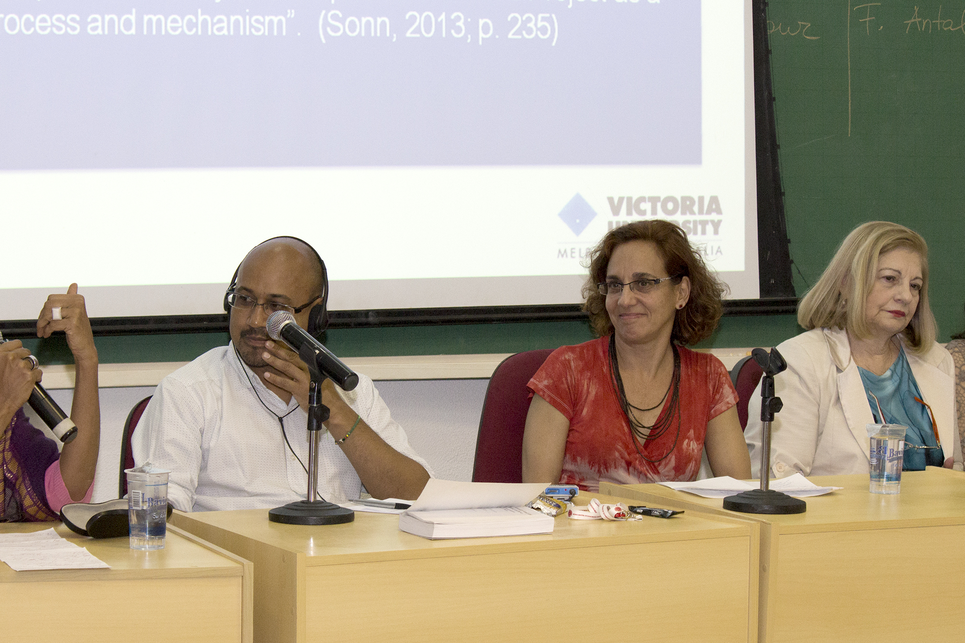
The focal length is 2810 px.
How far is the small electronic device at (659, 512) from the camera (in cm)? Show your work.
Endpoints: (628, 505), (683, 512)
Real size ~ 9.8 cm
Size in the image = sqrt((683 - 628)**2 + (512 - 505)**2) = 55 px
Depth = focal length * real size / size in the image = 2810 * 9.8 / 55 = 500.7 cm
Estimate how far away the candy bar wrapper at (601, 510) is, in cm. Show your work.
Endpoints: (568, 512), (641, 515)
Real size ~ 12.9 cm
Size in the image = sqrt((641 - 568)**2 + (515 - 512)**2) = 73 px
Depth = focal length * real size / size in the image = 2810 * 12.9 / 73 = 496.6 cm
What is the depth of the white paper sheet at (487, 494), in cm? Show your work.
Endpoints: (419, 495), (545, 488)
Real size ~ 21.5 cm
Size in the image = sqrt((545 - 419)**2 + (495 - 488)**2) = 126 px
Depth = focal length * real size / size in the image = 2810 * 21.5 / 126 = 479.5 cm
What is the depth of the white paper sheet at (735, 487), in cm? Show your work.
Endpoints: (672, 488), (838, 487)
Real size ~ 30.7 cm
Size in the image = sqrt((838 - 672)**2 + (488 - 487)**2) = 166 px
Depth = focal length * real size / size in the image = 2810 * 30.7 / 166 = 519.7 cm
